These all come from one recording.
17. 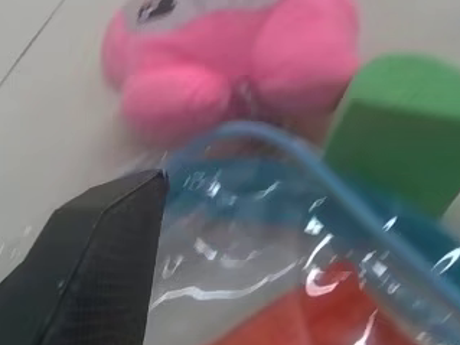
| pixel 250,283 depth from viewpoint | 18.5 cm |
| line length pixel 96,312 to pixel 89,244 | 0.8 cm |
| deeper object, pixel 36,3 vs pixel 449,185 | pixel 36,3 |
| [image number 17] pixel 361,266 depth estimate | 16.8 cm |
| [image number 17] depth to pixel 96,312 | 7.2 cm |
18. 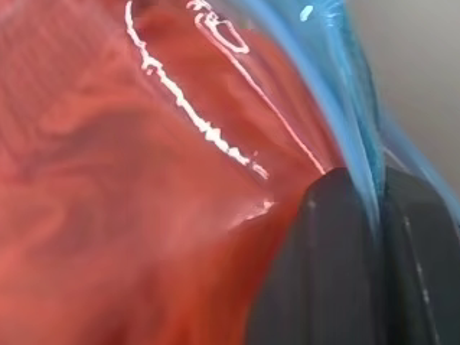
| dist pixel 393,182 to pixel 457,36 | 8.7 cm |
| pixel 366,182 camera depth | 8.1 cm |
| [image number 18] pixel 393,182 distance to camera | 7.9 cm |
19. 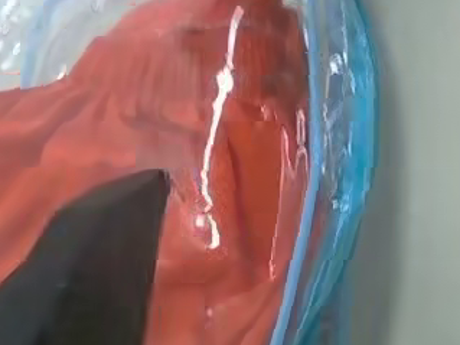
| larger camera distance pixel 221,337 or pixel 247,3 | pixel 247,3 |
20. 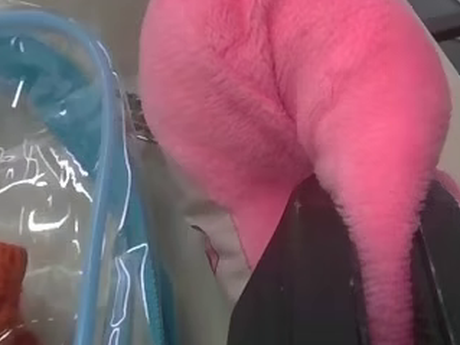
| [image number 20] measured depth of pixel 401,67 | 7.0 cm |
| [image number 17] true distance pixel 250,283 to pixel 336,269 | 3.0 cm |
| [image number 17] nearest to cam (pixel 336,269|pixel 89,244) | pixel 89,244 |
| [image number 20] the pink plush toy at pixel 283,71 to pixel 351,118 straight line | 1.5 cm |
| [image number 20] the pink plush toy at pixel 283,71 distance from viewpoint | 8.1 cm |
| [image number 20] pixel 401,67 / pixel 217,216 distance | 4.8 cm |
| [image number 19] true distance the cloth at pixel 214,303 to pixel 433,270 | 6.7 cm |
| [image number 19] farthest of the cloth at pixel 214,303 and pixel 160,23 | pixel 160,23 |
